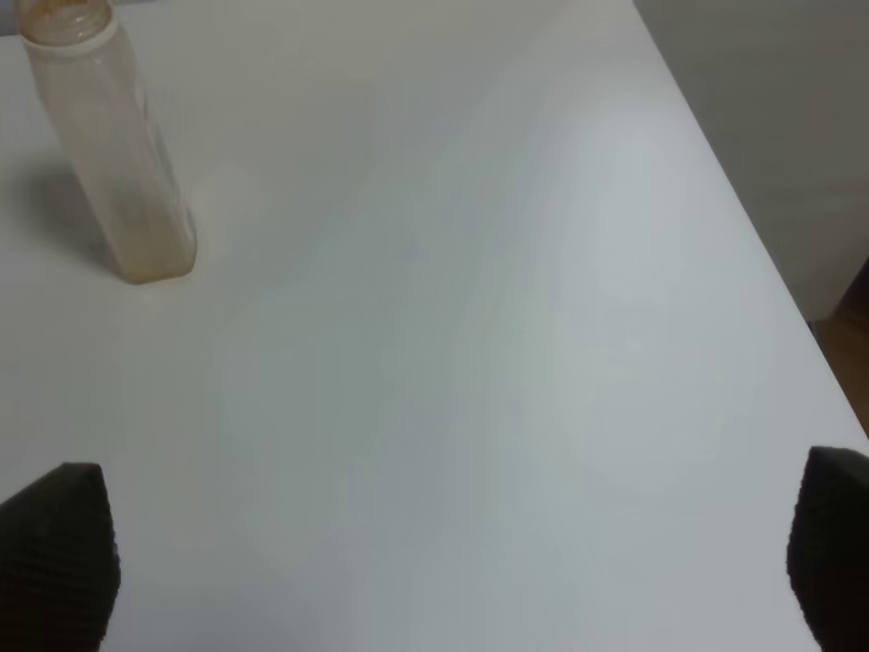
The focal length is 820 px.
Is there a bottle in this image? Yes
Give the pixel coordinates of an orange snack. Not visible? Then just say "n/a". n/a
